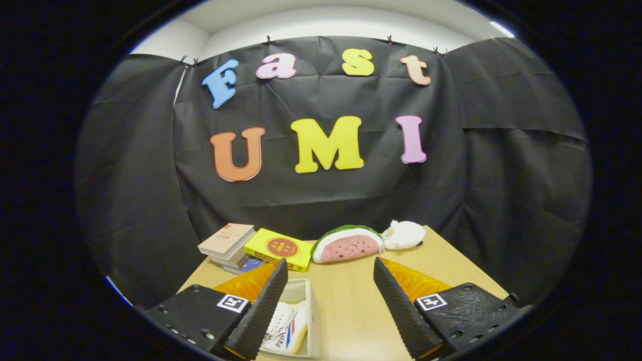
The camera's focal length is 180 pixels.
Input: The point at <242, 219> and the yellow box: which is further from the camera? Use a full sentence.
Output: Out of the point at <242, 219> and the yellow box, the one further from the camera is the point at <242, 219>.
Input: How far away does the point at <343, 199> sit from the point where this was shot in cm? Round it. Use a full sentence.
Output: Relative to the camera, the point at <343, 199> sits at a depth of 90 centimetres.
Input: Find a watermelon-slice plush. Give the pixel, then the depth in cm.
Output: <347, 244>, 61 centimetres
